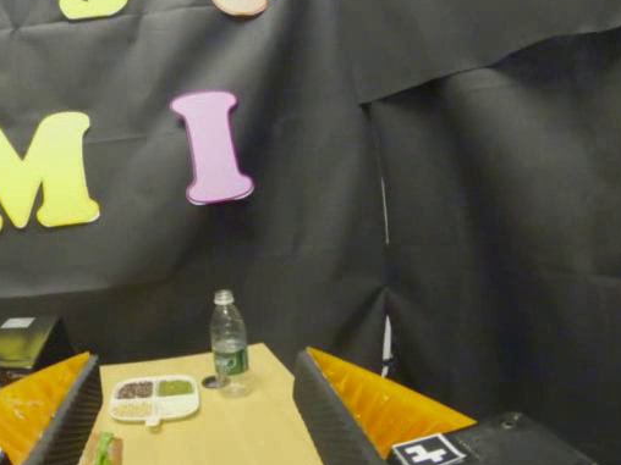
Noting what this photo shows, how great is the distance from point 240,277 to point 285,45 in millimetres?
724

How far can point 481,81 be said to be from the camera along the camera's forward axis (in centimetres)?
67.9

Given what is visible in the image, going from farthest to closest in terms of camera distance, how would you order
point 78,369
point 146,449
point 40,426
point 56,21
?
1. point 56,21
2. point 146,449
3. point 78,369
4. point 40,426

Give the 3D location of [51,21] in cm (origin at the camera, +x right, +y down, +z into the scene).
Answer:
(-62.6, -63.3, 70.6)

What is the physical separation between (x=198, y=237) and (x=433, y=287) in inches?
23.26

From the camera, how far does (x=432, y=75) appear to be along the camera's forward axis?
789 millimetres

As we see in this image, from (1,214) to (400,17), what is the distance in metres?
1.11

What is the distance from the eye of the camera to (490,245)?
0.75 m

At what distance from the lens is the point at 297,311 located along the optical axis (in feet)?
3.38

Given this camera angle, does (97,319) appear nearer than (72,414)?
No

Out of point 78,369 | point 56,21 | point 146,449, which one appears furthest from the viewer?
point 56,21

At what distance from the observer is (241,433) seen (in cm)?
53.1

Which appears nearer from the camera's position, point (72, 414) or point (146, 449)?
point (72, 414)

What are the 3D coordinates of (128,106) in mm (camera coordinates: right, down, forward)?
(-425, -349, 823)

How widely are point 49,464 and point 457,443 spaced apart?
4.11 inches

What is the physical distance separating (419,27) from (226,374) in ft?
3.00

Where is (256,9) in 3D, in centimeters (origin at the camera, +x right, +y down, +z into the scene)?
(-10.9, -72.0, 94.6)

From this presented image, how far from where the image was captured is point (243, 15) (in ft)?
3.07

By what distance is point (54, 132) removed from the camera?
2.451ft

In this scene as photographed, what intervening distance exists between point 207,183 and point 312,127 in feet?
1.12

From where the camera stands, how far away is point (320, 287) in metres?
1.04

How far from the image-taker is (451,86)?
2.470ft
